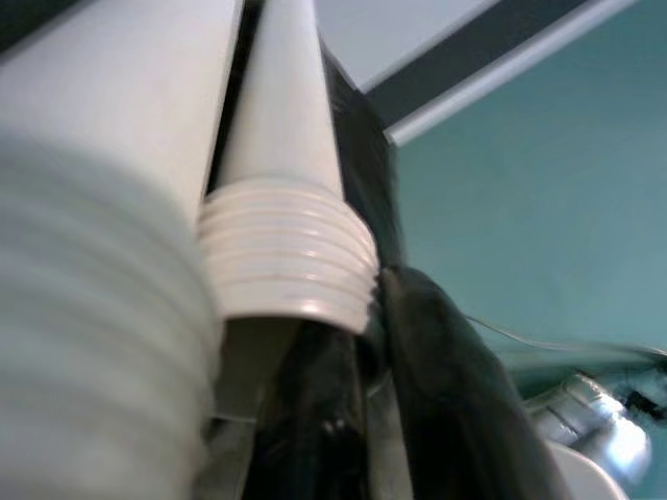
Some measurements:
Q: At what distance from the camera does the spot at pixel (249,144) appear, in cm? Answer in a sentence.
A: The spot at pixel (249,144) lies at roughly 8.7 cm from the camera.
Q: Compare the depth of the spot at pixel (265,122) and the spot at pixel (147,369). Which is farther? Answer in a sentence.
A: As for the spot at pixel (265,122) and the spot at pixel (147,369), the farther away is the spot at pixel (265,122).
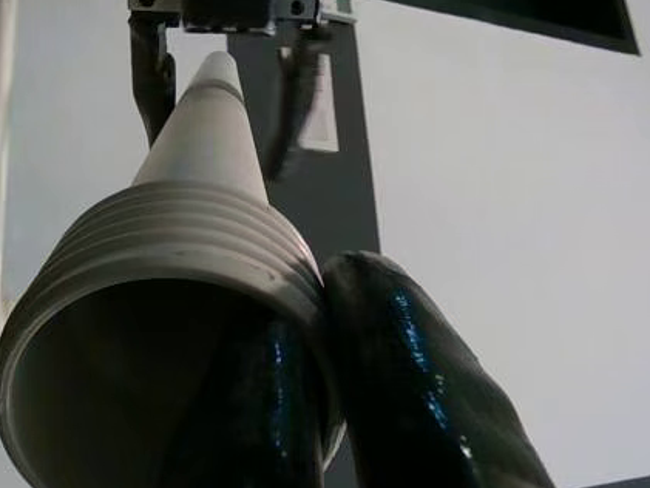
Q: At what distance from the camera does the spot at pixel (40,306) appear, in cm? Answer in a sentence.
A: The spot at pixel (40,306) lies at roughly 7.5 cm from the camera.
